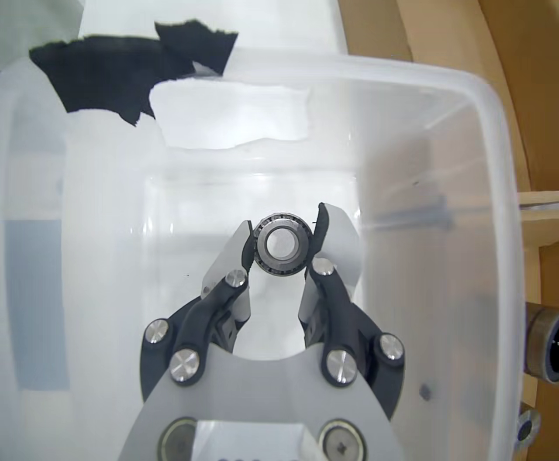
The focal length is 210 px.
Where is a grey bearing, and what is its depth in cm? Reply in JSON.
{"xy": [282, 235], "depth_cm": 12.2}
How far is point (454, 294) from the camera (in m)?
0.097
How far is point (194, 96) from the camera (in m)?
0.082
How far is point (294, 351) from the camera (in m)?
0.156
